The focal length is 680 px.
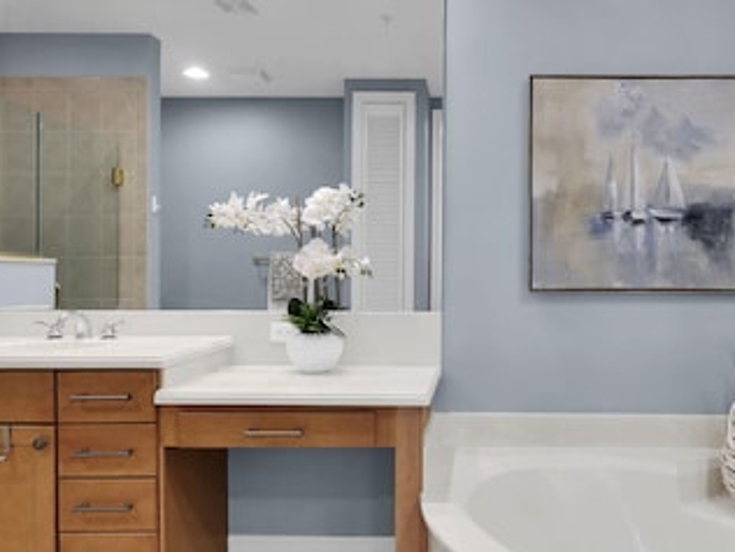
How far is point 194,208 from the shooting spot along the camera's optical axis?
2.63 metres

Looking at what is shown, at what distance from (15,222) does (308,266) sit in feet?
3.81

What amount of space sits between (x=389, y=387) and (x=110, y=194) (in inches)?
52.2

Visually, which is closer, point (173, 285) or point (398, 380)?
point (398, 380)

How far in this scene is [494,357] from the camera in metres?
2.43

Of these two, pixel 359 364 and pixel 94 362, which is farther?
pixel 359 364

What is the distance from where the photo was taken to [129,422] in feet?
7.09

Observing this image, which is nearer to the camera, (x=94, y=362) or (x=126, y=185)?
(x=94, y=362)

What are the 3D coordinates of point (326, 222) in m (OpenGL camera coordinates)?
(-0.14, 0.19, -2.49)

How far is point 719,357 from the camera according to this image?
2.29 metres

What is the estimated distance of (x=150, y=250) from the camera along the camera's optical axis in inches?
105

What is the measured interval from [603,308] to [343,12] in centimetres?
143

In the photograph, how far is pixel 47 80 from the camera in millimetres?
2710

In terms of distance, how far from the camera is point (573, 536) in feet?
6.93

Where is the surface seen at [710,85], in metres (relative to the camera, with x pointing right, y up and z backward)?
(1.22, 0.68, -2.27)

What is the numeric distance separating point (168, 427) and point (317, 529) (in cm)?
88

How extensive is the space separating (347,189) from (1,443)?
1.34 metres

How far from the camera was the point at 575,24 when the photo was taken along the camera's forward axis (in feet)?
7.72

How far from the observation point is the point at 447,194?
243 centimetres

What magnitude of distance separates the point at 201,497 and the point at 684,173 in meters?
2.05

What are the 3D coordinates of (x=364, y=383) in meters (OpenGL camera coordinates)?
(0.00, -0.35, -2.23)
